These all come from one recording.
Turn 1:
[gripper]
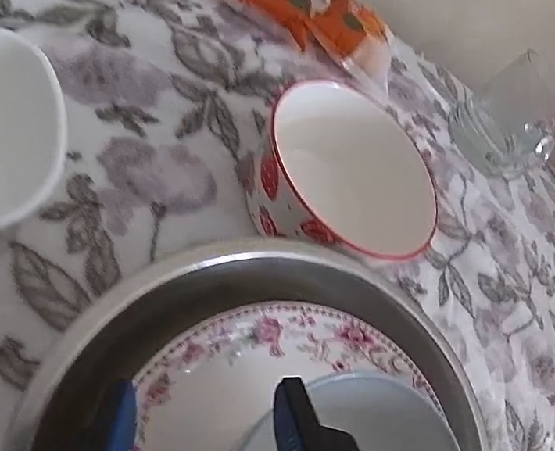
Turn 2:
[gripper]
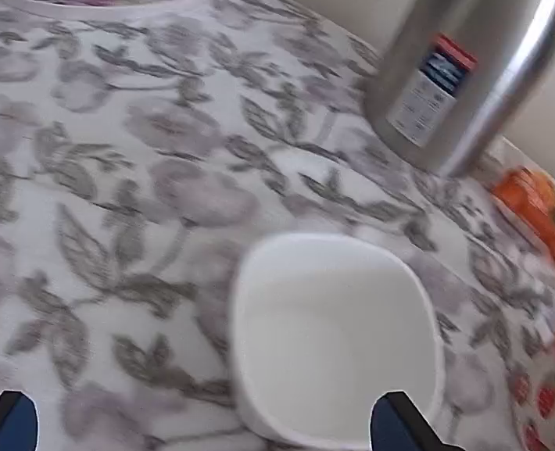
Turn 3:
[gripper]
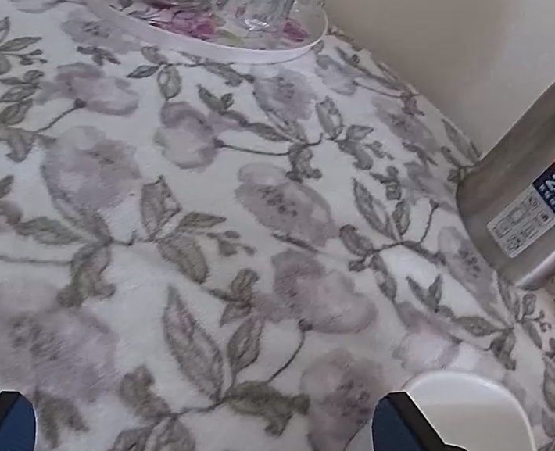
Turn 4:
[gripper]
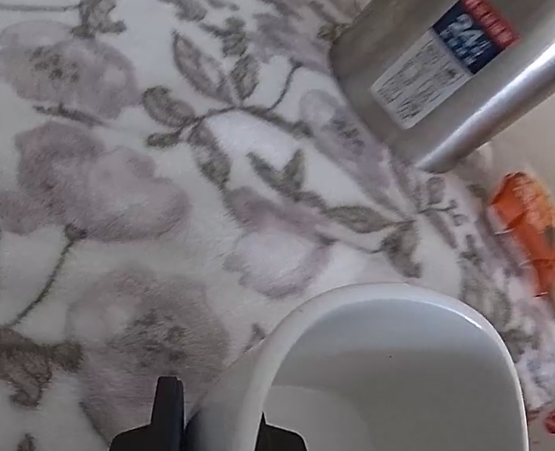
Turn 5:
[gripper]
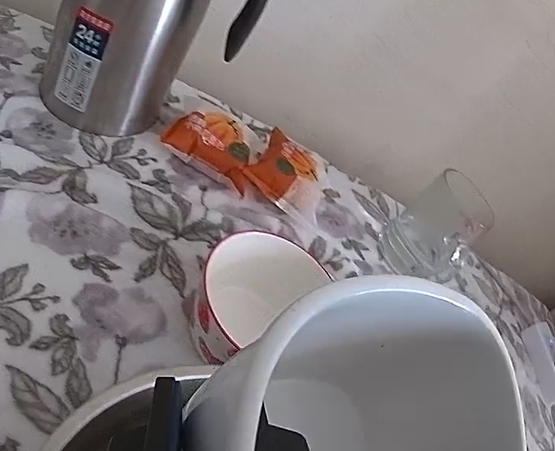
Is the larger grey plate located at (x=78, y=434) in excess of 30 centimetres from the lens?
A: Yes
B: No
B
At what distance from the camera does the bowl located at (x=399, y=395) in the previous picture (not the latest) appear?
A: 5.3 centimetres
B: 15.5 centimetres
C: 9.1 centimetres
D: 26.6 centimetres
B
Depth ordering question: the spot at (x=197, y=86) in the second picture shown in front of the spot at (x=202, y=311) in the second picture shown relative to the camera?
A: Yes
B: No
B
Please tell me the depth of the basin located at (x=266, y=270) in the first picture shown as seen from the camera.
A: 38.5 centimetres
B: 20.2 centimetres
B
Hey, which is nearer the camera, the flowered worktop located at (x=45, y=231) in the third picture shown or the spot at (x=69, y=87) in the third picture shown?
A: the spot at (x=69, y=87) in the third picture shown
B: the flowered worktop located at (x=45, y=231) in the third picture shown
B
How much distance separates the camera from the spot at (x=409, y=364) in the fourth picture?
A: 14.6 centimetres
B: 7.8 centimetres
A
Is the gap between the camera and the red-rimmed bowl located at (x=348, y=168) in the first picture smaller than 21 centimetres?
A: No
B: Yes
A
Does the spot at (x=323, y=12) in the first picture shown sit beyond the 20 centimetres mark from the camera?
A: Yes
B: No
A
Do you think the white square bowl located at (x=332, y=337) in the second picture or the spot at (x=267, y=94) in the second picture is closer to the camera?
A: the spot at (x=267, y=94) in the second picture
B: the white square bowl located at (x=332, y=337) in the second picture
B
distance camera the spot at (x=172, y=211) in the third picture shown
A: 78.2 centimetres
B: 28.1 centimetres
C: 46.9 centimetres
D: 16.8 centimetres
B
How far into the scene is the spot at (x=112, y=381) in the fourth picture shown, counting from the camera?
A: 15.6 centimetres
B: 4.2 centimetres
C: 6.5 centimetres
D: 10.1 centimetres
A
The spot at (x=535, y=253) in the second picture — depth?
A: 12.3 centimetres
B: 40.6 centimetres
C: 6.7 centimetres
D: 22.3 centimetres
B
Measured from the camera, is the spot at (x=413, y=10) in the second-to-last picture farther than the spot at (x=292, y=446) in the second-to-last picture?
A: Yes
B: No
A
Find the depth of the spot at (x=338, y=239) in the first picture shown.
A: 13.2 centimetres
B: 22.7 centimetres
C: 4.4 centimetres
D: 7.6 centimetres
B
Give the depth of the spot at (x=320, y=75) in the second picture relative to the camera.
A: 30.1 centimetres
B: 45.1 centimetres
B
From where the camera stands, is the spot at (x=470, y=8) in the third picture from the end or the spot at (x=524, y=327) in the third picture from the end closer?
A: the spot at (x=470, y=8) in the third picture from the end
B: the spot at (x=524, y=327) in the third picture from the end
B
